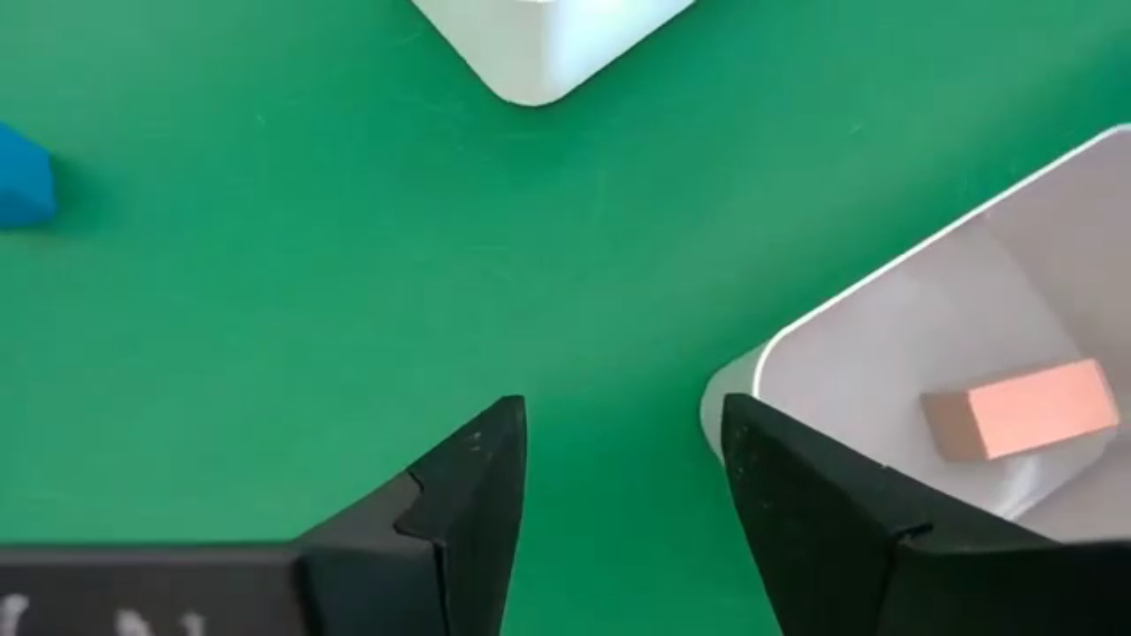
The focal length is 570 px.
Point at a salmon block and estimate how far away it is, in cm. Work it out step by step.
Location: (1022, 410)
Endpoints: (1012, 376), (1028, 450)
Size in pixels = √((1028 − 1012)² + (450 − 376)²) = 76 px
True size ≈ 3.1 cm
Distance from the camera = focal length × true size ÷ size in pixels = 570 × 3.1 ÷ 76 = 23.2 cm
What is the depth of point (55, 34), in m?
0.252
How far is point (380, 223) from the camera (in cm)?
25.0
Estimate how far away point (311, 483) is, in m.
0.226
